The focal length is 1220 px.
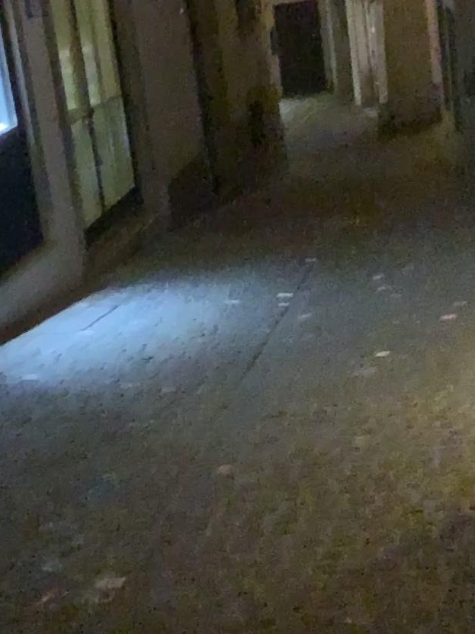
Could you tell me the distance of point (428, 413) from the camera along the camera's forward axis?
4773 mm

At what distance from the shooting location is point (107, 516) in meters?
4.28

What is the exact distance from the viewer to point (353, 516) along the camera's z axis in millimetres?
4007

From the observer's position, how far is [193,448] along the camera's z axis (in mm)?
4885
